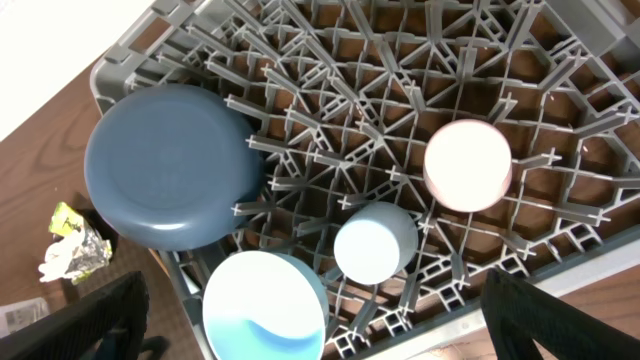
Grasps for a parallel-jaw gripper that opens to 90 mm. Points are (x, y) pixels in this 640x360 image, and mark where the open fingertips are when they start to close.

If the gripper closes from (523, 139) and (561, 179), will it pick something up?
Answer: Yes

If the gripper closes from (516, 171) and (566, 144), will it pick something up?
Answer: No

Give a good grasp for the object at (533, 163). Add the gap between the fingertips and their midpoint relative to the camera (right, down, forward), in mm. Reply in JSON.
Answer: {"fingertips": [[527, 145], [556, 173]], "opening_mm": 31, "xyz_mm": [187, -15, 268]}

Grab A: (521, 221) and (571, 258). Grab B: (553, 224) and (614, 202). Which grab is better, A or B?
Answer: B

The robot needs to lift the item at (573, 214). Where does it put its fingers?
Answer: [[574, 234], [584, 191]]

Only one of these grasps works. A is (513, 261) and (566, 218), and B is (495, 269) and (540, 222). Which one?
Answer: B

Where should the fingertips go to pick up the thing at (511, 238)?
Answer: [[504, 259], [529, 230]]

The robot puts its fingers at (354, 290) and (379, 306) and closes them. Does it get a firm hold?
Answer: No

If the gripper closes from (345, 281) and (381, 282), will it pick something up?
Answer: No

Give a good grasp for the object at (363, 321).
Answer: [[353, 302], [378, 329]]

